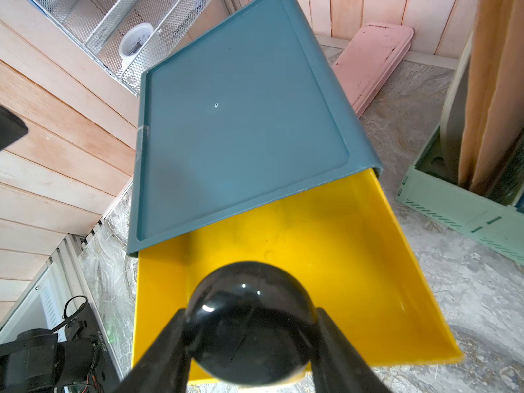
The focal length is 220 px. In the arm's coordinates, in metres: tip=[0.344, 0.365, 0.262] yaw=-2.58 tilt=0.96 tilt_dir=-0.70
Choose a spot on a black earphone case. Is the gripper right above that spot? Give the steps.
Black earphone case: pixel (251, 322)
Spot straight below the gripper: (253, 319)
Gap right in the picture ≈ 0.010 m
Gap up in the picture ≈ 0.001 m
Picture right, in the arm's axes = (cos(yaw), sin(yaw)) = (cos(-2.58), sin(-2.58)) = (-0.846, -0.533)
Picture up, in the arm's axes = (-sin(yaw), cos(yaw)) = (0.533, -0.846)
Move = gap right × picture right + gap up × picture up = 0.010 × (-0.846, -0.533) + 0.001 × (0.533, -0.846) = (-0.008, -0.006) m
Goal = tip + move = (0.344, 0.365) + (-0.008, -0.006) = (0.336, 0.359) m
Length of the move = √((-0.008)² + (-0.006)²) = 0.010 m
Lined up (within 0.02 m)? 0.010 < 0.02, so yes
